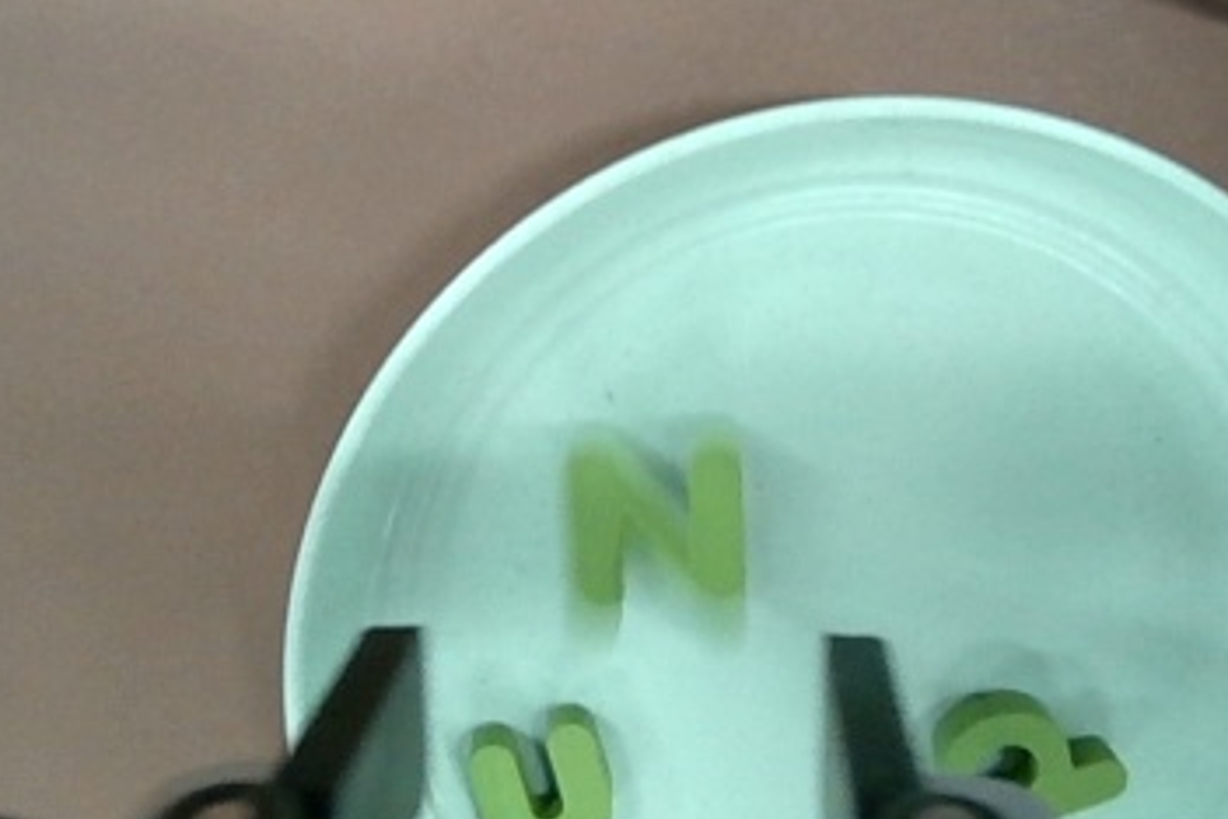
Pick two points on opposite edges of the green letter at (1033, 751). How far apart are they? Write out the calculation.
True size ≈ 3.4 cm
Endpoints: (945, 716), (1124, 788)
Size in the image = √((1124 − 945)² + (788 − 716)²) = 193 px
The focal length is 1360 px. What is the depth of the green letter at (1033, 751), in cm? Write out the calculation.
Depth = focal length × true size ÷ size in the image = 1360 × 3.4 ÷ 193 = 24.0 cm
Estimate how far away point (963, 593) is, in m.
0.241
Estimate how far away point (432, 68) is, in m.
0.235
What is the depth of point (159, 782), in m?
0.249
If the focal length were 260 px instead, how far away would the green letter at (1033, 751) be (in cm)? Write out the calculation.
Depth = focal length × true size ÷ size in the image = 260 × 3.4 ÷ 193 = 4.6 cm
